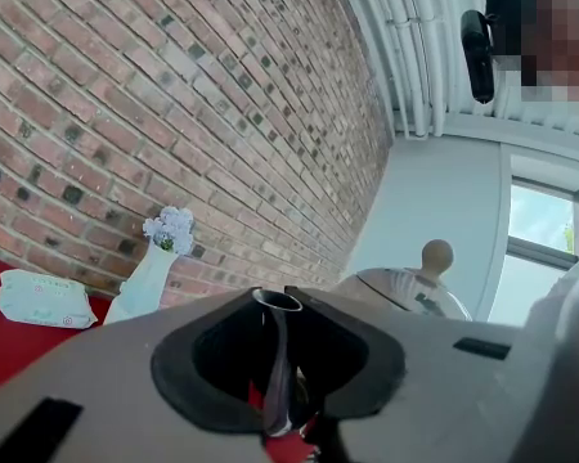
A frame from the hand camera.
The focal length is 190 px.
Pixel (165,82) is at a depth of 31.9 cm.
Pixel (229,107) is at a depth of 46.8 cm.
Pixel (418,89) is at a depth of 102.9 cm.
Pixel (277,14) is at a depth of 42.6 cm.
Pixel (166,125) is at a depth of 36.8 cm.
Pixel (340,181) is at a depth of 109.2 cm.
